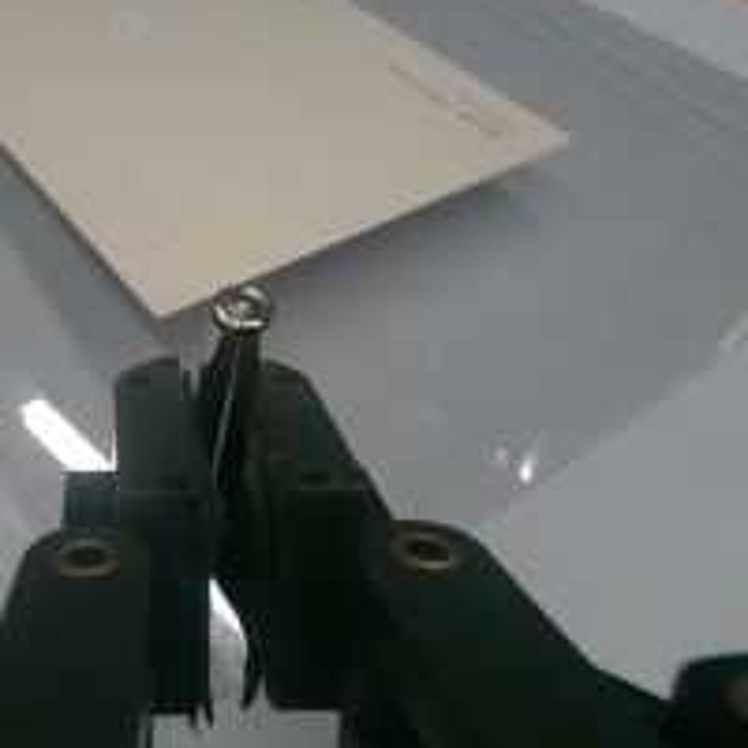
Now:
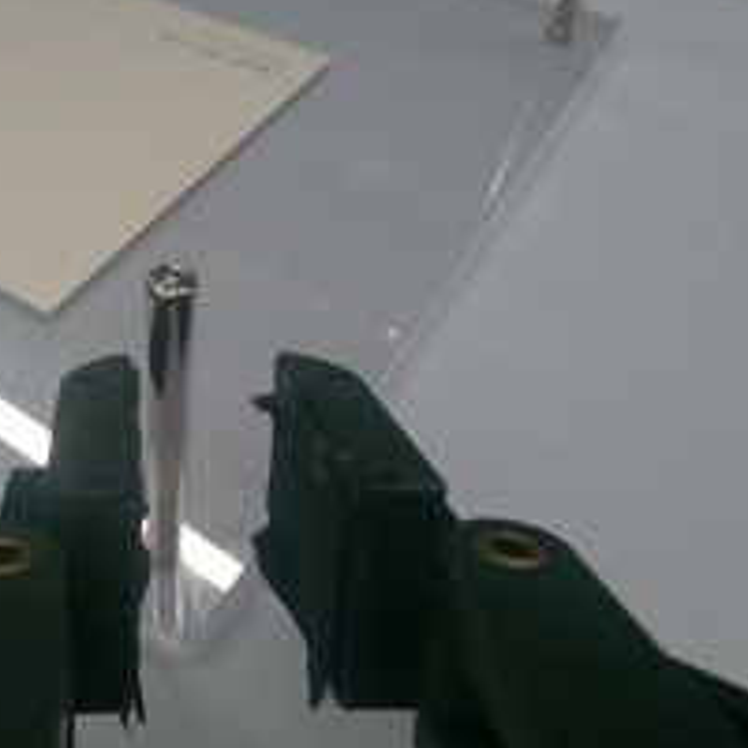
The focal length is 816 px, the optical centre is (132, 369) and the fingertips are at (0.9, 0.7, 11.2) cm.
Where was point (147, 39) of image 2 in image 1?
[374, 69]
